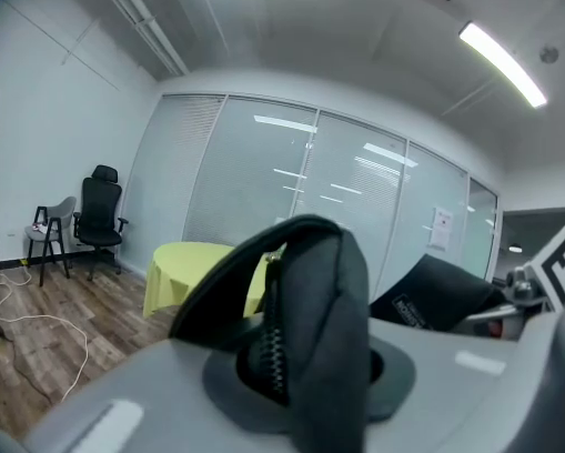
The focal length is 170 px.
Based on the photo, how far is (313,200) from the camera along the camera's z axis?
165.8 centimetres

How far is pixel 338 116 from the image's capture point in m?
1.639

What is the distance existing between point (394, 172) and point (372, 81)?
4.317ft

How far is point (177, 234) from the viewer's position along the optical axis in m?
1.739

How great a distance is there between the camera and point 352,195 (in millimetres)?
1636

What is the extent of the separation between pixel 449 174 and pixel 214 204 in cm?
293.1

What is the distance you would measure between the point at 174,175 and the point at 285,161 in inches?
50.81

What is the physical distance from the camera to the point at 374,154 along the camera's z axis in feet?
5.317

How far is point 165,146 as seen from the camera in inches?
69.46

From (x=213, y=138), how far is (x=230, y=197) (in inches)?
28.92

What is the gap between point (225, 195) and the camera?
67.30 inches

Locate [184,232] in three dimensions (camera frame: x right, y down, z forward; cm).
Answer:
(-107.9, 6.8, 173.3)

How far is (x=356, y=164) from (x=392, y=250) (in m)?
1.021

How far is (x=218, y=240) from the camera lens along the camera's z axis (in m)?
1.711

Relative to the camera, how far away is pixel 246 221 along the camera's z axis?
5.560 ft

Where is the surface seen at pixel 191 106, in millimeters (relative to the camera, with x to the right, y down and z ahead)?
(-1191, -1526, 1750)

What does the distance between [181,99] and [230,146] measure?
3.735 feet

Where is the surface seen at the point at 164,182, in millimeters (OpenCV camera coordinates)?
(-1398, -512, 1758)
